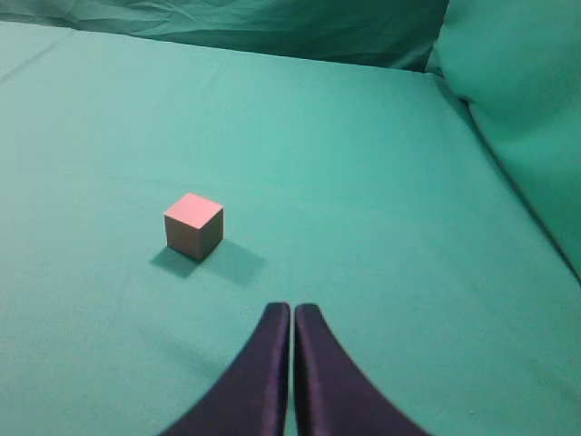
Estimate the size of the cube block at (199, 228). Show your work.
Physical span ≈ 4.6 cm
Edges: (165, 213), (222, 238)
Span in the image = sqrt((222 - 165)^2 + (238 - 213)^2) = 62 px
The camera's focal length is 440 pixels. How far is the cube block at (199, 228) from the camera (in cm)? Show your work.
Depth = focal length * physical span / span in the image = 440 * 4.6 / 62 = 32.6 cm
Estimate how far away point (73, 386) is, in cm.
23.0
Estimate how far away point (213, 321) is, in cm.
27.0
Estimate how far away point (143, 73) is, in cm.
55.1
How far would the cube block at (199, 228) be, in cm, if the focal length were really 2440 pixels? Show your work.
Depth = focal length * physical span / span in the image = 2440 * 4.6 / 62 = 181.0 cm
